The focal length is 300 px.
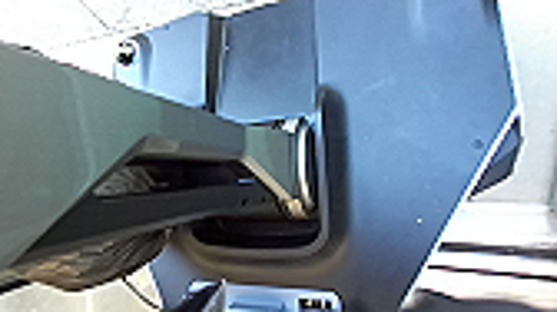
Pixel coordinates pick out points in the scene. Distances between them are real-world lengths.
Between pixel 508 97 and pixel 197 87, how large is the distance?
17.24 inches

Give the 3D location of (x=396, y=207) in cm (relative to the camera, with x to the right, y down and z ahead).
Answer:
(14.2, 6.2, 35.8)

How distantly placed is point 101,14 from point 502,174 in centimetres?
119.2

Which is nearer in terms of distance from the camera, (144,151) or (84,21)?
(144,151)

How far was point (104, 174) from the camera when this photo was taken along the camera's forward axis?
12.8 cm

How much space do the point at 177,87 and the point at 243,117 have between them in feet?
0.457

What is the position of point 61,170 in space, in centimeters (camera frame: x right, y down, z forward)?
(-8.1, 0.6, 11.2)

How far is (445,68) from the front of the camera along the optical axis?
0.367m

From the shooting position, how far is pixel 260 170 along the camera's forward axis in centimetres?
28.0

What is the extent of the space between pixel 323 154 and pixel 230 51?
28.9cm

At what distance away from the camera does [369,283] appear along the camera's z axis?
35.4 cm

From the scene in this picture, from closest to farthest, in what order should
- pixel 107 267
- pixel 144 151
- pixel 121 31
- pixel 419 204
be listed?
pixel 144 151 < pixel 107 267 < pixel 419 204 < pixel 121 31

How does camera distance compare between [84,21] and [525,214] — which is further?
[84,21]

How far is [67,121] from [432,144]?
1.182 ft

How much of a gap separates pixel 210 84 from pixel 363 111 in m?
0.267

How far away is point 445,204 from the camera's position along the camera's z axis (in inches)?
13.52

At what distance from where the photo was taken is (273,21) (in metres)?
0.518

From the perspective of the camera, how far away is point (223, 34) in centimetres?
54.7

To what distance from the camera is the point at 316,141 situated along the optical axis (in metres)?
0.368

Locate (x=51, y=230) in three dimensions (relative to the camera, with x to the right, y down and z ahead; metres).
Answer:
(-0.087, 0.029, 0.116)

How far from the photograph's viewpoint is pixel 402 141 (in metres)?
0.369

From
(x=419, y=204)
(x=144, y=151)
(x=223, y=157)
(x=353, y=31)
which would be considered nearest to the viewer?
(x=144, y=151)
